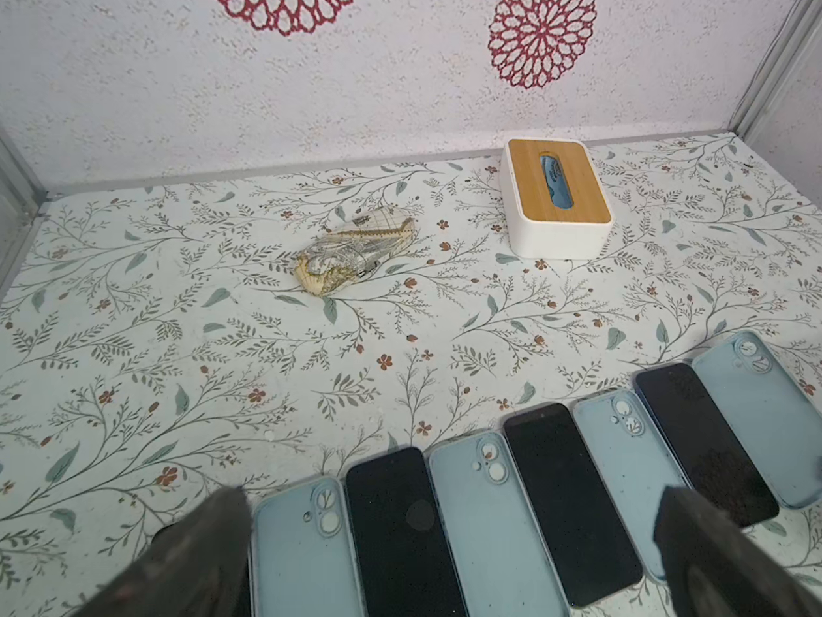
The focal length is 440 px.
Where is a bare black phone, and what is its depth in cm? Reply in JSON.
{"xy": [418, 616], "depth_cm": 32.4}
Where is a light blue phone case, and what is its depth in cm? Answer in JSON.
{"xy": [509, 581], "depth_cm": 34.5}
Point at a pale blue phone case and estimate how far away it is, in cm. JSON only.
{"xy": [640, 469], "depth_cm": 41.1}
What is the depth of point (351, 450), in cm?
40.4
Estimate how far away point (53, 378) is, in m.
0.425
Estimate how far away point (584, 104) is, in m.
0.767
